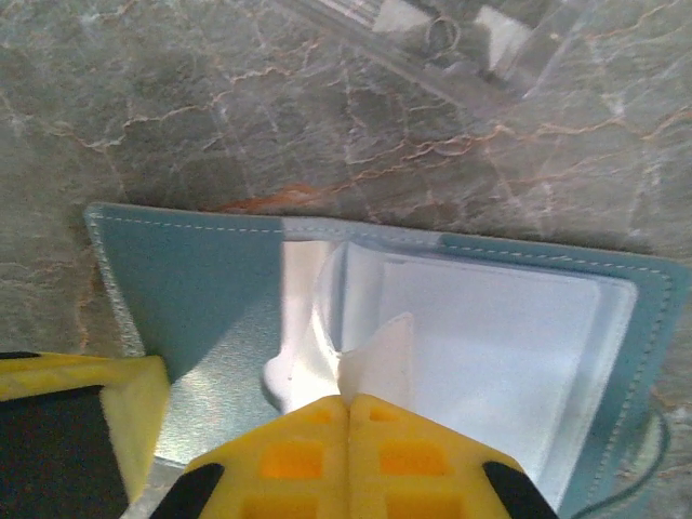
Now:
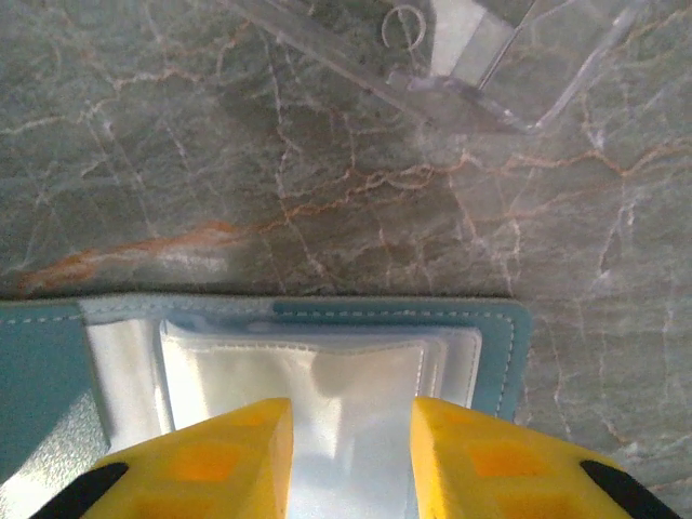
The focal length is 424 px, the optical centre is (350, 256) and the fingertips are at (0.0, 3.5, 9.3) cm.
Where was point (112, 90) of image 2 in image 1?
[229, 85]
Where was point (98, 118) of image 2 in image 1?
[218, 106]
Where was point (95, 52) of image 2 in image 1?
[219, 58]
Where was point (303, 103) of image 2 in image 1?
[366, 88]
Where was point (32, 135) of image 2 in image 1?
[173, 121]
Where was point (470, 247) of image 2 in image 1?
[506, 205]
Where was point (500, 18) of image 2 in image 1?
[519, 22]
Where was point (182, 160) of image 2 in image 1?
[275, 136]
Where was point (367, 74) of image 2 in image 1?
[414, 68]
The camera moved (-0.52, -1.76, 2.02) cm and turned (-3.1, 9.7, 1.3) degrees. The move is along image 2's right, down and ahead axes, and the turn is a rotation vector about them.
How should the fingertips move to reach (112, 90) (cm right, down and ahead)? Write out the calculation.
Same point in image 1: (229, 85)
Lens distortion: small
Without the rotation = (229, 85) rotated by (3.1, -9.7, -1.3) degrees = (138, 49)
Shift in y = 49 - 90 = -41 px
Pixels from centre = 49 - 256 = -207 px
Depth = (focal length * move down - pixels from centre * move ahead) / shift = (424 * (-1.76) - (-207) * 2.02) / (-41) = (-746.24 - (-418.14)) / (-41) = -328.1 / (-41) = 8.0 cm
Right of the camera = (x - centre x) * depth / focal length = (112 - 350) * 8.0 / 424 = -4.5 cm
Down from the camera = (y - centre y) * depth / focal length = (90 - 256) * 8.0 / 424 = -3.1 cm
From the fingertips = (right, down, depth) - fingertips = (-4.5, -3.1, 8.0) - (0.0, 3.5, 9.3) = (-4.5, -6.6, -1.3) cm
Between the fingers? no
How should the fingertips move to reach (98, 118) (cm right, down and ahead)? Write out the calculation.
Same point in image 1: (218, 106)
Lens distortion: small
Without the rotation = (218, 106) rotated by (3.1, -9.7, -1.3) degrees = (126, 72)
Shift in y = 72 - 118 = -46 px
Pixels from centre = 72 - 256 = -184 px
Depth = (focal length * move down - pixels from centre * move ahead) / shift = (424 * (-1.76) - (-184) * 2.02) / (-46) = (-746.24 - (-371.68)) / (-46) = -374.56 / (-46) = 8.1 cm
Right of the camera = (x - centre x) * depth / focal length = (98 - 350) * 8.1 / 424 = -4.8 cm
Down from the camera = (y - centre y) * depth / focal length = (118 - 256) * 8.1 / 424 = -2.6 cm
From the fingertips = (right, down, depth) - fingertips = (-4.8, -2.6, 8.1) - (0.0, 3.5, 9.3) = (-4.8, -6.1, -1.2) cm
Between the fingers? no
